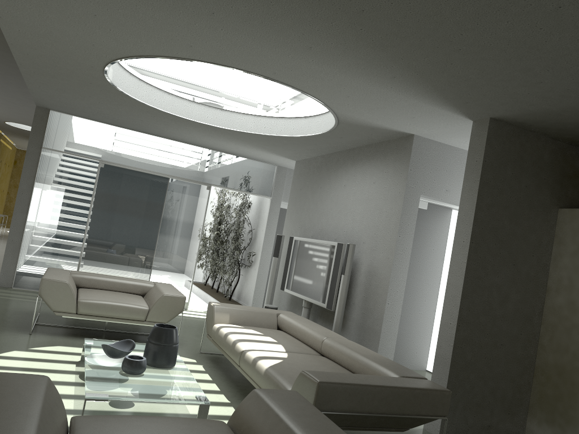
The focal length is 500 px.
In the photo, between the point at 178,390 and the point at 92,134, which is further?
the point at 92,134

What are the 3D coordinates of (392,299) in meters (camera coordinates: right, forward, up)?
(1.05, 5.14, -0.84)

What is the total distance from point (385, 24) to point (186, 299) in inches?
249

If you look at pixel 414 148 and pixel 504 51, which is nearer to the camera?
pixel 504 51

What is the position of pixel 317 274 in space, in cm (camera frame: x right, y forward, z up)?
(34, 615, -70)

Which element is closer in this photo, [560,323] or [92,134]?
[560,323]

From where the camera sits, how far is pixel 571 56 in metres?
2.91

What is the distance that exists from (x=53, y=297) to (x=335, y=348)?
2888mm

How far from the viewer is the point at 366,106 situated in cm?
457

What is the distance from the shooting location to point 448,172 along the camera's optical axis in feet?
17.7

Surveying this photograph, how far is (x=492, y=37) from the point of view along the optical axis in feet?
9.38

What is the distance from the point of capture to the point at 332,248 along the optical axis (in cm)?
591

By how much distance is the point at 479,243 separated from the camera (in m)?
4.23

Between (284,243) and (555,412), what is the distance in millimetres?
4510

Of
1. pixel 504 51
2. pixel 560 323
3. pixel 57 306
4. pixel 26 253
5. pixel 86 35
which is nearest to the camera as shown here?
pixel 504 51

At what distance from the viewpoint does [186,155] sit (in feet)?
27.2

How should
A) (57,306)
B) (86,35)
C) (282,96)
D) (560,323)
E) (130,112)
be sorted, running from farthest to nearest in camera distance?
(130,112) > (282,96) > (57,306) > (560,323) > (86,35)

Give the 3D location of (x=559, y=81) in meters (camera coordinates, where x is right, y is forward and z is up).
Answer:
(1.77, 3.28, 0.89)

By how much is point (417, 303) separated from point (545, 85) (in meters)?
2.80

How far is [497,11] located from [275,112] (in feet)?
13.2

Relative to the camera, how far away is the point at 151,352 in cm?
393

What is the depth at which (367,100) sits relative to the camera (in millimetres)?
4387

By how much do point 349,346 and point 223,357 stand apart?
181 centimetres
